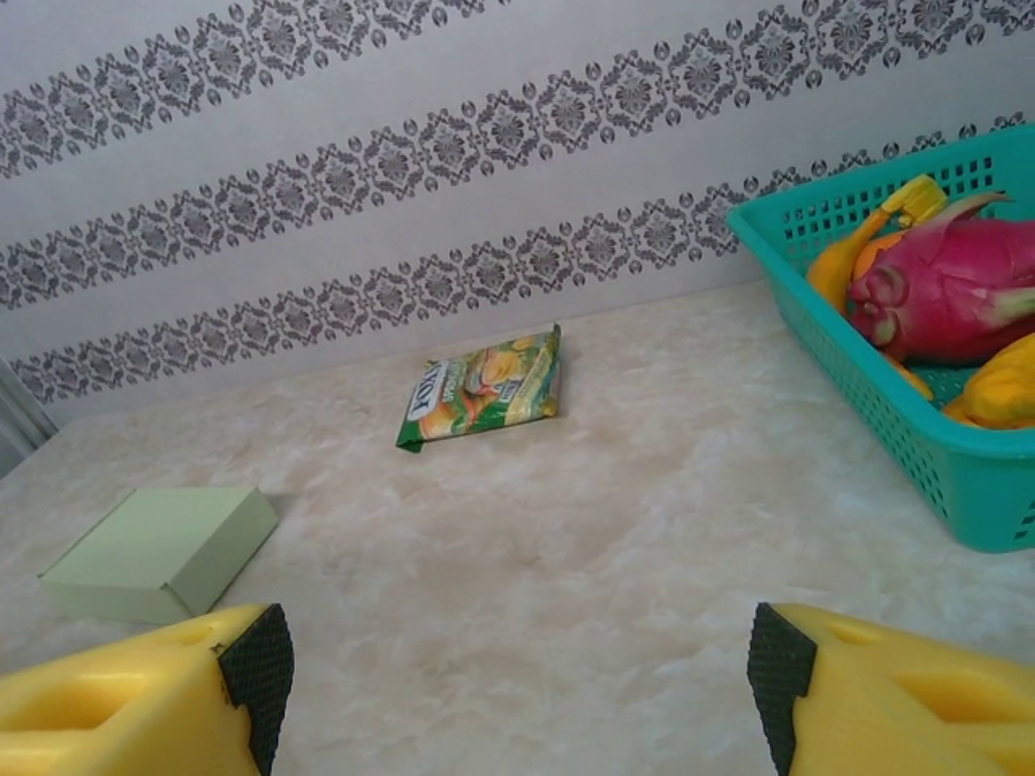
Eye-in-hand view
Left/right direction to push the snack bag at [497, 387] to the pale green box at [170, 548]: left.
Toward the snack bag at [497, 387], the pale green box at [170, 548] must move in the image in this vertical direction: up.
